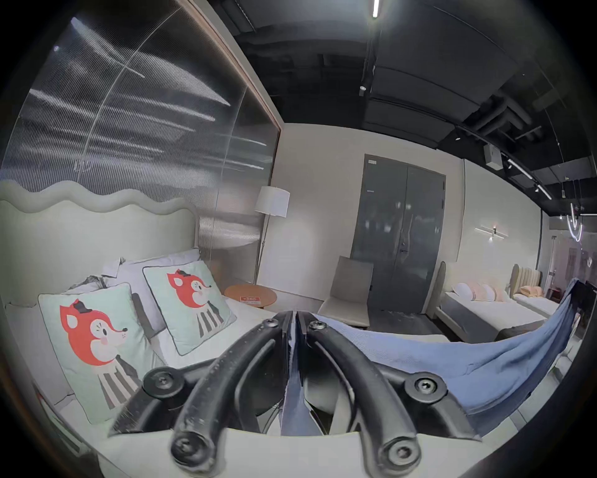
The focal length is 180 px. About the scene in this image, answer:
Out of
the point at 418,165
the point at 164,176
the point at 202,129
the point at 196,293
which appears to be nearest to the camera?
the point at 196,293

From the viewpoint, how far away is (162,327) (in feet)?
2.033

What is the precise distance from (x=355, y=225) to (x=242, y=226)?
155.5cm

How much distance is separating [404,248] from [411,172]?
120.1 centimetres

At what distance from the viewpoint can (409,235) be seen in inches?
92.67

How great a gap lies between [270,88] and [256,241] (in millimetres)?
3028

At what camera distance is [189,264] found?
818 mm

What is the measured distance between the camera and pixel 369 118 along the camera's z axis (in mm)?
2051

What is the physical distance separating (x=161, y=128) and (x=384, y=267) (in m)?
2.973

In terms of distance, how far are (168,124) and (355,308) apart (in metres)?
2.058

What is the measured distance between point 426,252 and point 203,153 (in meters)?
3.124

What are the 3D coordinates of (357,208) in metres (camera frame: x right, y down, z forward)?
(0.847, -0.445, 2.465)

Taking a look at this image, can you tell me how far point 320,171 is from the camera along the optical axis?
2.541 metres

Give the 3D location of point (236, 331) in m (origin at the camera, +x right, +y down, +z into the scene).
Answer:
(-0.329, 0.490, 0.812)

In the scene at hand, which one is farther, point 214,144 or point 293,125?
point 293,125

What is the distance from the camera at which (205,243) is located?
1.427 metres

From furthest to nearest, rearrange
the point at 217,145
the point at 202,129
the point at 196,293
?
the point at 217,145
the point at 202,129
the point at 196,293

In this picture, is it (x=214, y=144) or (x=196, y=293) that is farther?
(x=214, y=144)

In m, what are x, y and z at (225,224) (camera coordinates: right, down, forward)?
(-0.755, -0.147, 1.710)

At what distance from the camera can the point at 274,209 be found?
1889mm

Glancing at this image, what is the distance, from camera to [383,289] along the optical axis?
247.8 centimetres

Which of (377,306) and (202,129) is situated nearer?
(202,129)

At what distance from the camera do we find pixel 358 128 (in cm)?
238.5
